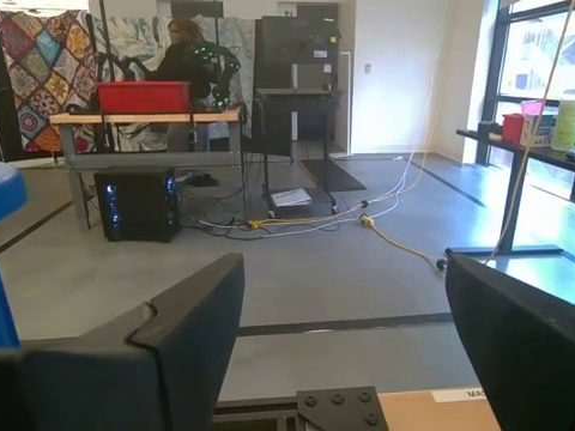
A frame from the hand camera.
Q1. Which sits further from the lens, the surface at (147, 187) or the surface at (123, 23)? Reply in plain English.
A1. Of the surface at (123, 23) and the surface at (147, 187), the more remote from the camera is the surface at (123, 23).

Q2. Estimate the camera's range to the surface at (12, 223). Reply in plain English.
A2. The camera sees the surface at (12, 223) at a depth of 3.23 metres.

Q3. Measure how far the surface at (262, 117) and the surface at (243, 188) are from each other. Reply in plain English.
A3. The 3D distance between the surface at (262, 117) and the surface at (243, 188) comes to 0.58 metres.

Q4. depth from camera for the surface at (536, 87)
Reply in plain English.
A4. The photo places the surface at (536, 87) at a depth of 4.11 metres.

Q5. How long would a straight line from the surface at (12, 223) to the surface at (536, 87) be? Reply in plain English.
A5. From the surface at (12, 223) to the surface at (536, 87) it is 5.26 metres.

Q6. Check which of the surface at (510, 70) and the surface at (243, 188) is farther from the camera. Reply in plain English.
A6. From the camera's viewpoint, the farther of the surface at (510, 70) and the surface at (243, 188) is the surface at (510, 70).

Q7. Distance of the surface at (147, 187) relative to the surface at (510, 70)? Reply in plain English.
A7. The distance separating the surface at (510, 70) and the surface at (147, 187) is roughly 4.29 metres.

